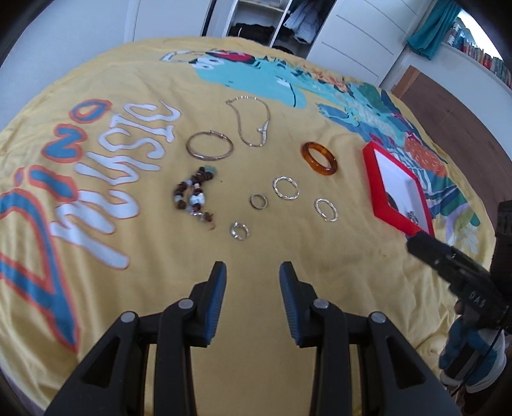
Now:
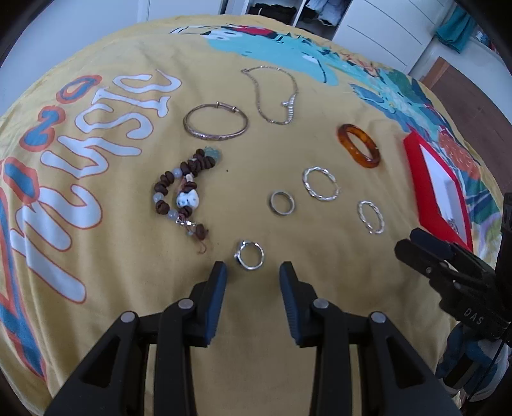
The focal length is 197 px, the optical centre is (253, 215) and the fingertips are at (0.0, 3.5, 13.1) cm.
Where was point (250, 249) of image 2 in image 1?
[240, 229]
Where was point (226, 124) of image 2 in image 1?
[217, 148]
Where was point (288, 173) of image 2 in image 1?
[263, 181]
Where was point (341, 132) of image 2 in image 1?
[304, 149]
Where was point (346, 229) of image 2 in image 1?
[306, 218]
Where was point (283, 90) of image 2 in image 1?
[259, 118]
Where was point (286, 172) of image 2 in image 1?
[261, 181]
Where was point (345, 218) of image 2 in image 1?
[305, 210]
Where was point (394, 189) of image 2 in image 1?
[348, 189]
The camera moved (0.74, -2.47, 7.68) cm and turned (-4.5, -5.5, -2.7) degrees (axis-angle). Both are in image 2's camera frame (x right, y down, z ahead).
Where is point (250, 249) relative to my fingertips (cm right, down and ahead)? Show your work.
Match in image 1: (240, 229)
Lens distortion: small
Corrected for the turn = (240, 229) rotated by (4.5, 5.5, 2.7) degrees = (259, 213)
Disparity in y = 213 - 249 = -36 px
Pixels from centre = 213 - 215 = -2 px
Depth = (focal length * move down - pixels from centre * move ahead) / disparity = (197 * (-2.47) - (-2) * 7.68) / (-36) = (-486.59 - (-15.36)) / (-36) = -471.23 / (-36) = 13.1 cm
Right of the camera = (x - centre x) * depth / focal length = (250 - 253) * 13.1 / 197 = -0.2 cm
Down from the camera = (y - centre y) * depth / focal length = (249 - 215) * 13.1 / 197 = 2.3 cm
From the fingertips = (right, down, depth) - fingertips = (-0.2, 2.3, 13.1) - (0.0, 3.5, 13.1) = (-0.2, -1.2, 0.0) cm
Is that point where the fingertips would close? maybe
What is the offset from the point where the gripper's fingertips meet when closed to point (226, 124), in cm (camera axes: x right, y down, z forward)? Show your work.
Match in image 1: (217, 148)
Lens distortion: small
Corrected for the turn = (217, 148) rotated by (4.5, 5.5, 2.7) degrees = (239, 130)
Disparity in x = 239 - 226 = 13 px
Pixels from centre = 239 - 253 = -14 px
Depth = (focal length * move right - pixels from centre * move ahead) / disparity = (197 * 0.74 - (-14) * 7.68) / 13 = (145.78 - (-107.52)) / 13 = 253.3 / 13 = 19.5 cm
Right of the camera ≈ -2.9 cm
Down from the camera ≈ -9.9 cm
From the fingertips = (right, down, depth) - fingertips = (-2.9, -9.9, 19.5) - (0.0, 3.5, 13.1) = (-2.9, -13.4, 6.4) cm
Is that point where the fingertips would close? no
